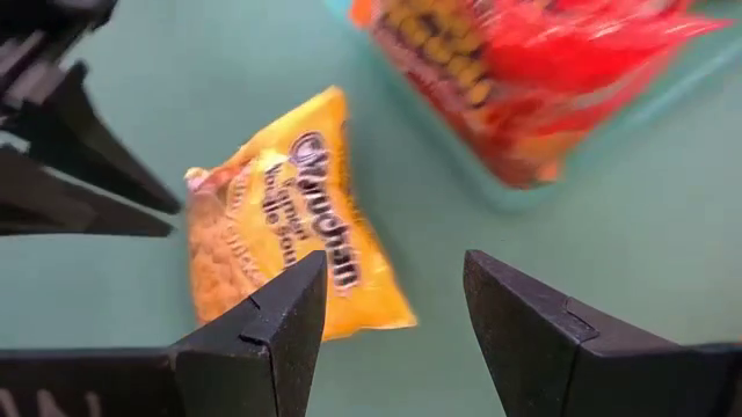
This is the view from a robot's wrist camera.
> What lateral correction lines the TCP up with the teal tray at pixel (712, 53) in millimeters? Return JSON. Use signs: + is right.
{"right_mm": 189}
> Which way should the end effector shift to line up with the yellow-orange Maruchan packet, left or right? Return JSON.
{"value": "left"}
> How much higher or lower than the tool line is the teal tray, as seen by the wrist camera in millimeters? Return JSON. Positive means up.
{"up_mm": 64}
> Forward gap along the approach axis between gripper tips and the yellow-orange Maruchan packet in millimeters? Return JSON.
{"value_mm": 87}
